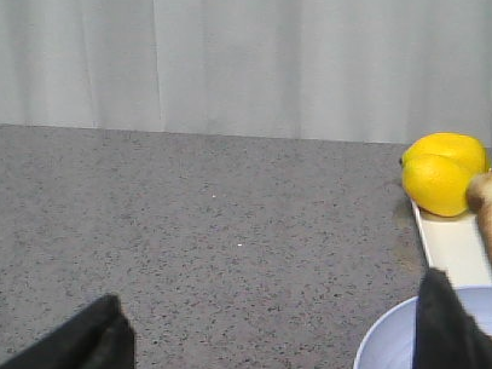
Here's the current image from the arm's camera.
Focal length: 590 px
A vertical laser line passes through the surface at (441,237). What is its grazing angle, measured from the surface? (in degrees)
89

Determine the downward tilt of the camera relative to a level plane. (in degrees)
26

